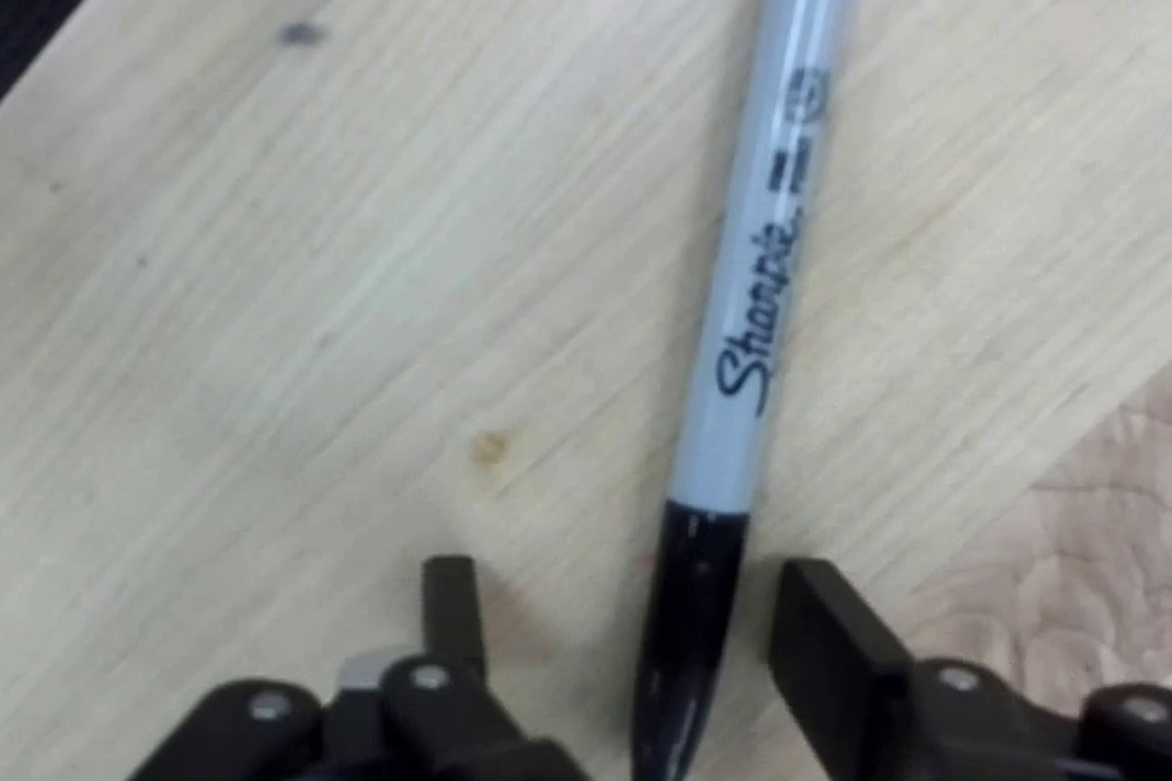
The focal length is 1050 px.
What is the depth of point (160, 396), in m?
0.16
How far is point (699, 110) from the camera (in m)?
0.15
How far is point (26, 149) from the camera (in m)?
0.15
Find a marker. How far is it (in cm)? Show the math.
Location: (694, 541)
Edge pixels: (689, 392), (766, 408)
Size in the image = sqrt((766 - 689)^2 + (408 - 392)^2) = 79 px
Physical size: about 1.1 cm
Depth = focal length * physical size / size in the image = 1050 * 1.1 / 79 = 14.6 cm
